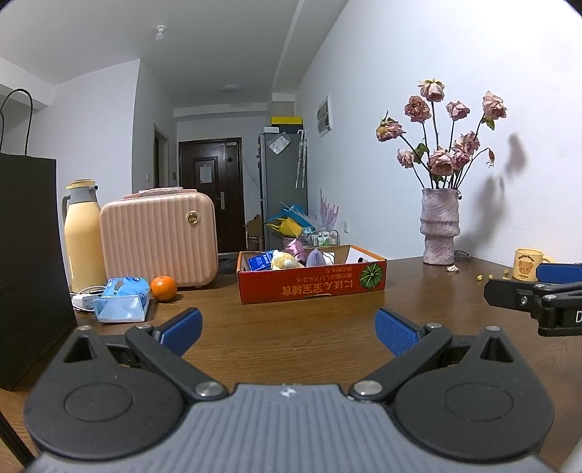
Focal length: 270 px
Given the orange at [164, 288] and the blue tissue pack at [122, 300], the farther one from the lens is the orange.
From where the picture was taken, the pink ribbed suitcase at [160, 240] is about 0.603 m away.
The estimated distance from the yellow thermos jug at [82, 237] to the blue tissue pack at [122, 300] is 0.298 m.
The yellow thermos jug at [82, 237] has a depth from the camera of 0.565 m.
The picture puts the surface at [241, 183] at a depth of 4.814 m.
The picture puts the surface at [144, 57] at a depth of 2.202 m.
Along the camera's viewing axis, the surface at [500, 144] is 0.652 m out.
